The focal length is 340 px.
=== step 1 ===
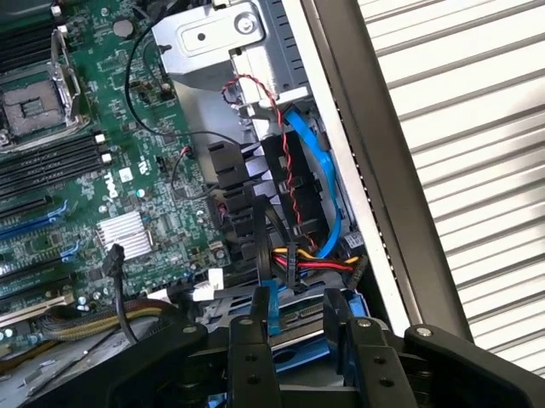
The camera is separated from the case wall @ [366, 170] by 19.9 cm.
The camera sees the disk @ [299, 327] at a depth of 21.3 cm.
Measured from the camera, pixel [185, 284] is 29.4 cm away.
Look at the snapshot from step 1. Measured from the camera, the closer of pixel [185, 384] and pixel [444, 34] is pixel [185, 384].
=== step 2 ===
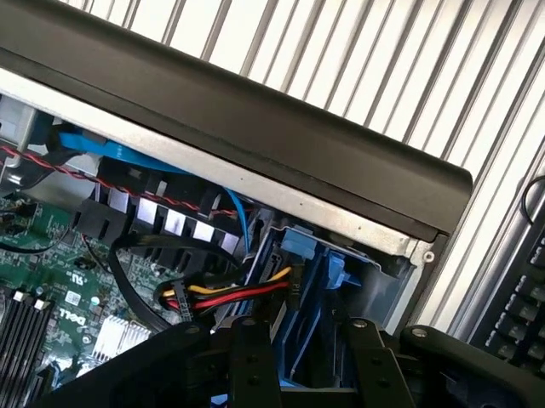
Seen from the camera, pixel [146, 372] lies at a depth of 8.3 cm.
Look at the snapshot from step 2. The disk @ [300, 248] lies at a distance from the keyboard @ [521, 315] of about 24.8 cm.
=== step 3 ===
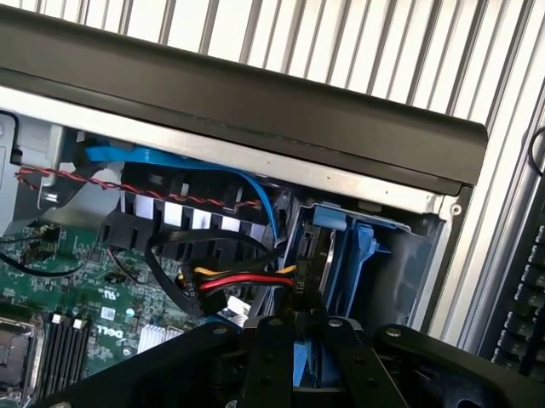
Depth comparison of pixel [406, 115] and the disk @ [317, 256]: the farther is the disk @ [317, 256].
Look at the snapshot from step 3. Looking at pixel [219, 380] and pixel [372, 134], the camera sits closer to pixel [219, 380].
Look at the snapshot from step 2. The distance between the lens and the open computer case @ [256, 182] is 14.6 cm.
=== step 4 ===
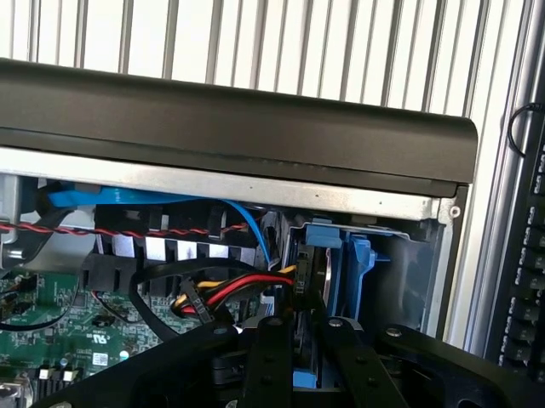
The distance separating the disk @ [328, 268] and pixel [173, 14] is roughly 27.0 cm.
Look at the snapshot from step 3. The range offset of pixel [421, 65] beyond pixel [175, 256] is 7.5 cm.
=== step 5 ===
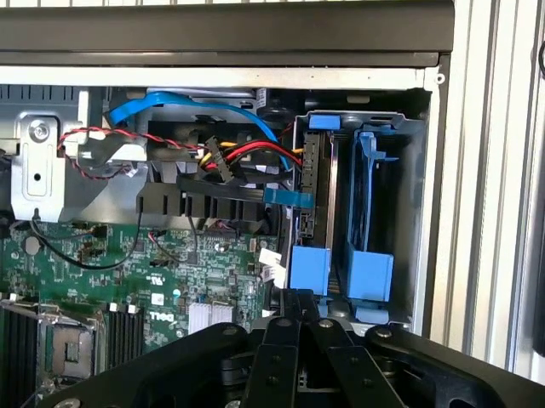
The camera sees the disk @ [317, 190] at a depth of 19.0 cm.
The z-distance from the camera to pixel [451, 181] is 32.3 cm.
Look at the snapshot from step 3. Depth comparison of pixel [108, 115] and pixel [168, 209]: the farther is pixel [168, 209].
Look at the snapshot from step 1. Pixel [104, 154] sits 32.8 cm from the camera.
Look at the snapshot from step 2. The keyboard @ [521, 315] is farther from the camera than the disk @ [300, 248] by 12.5 cm.
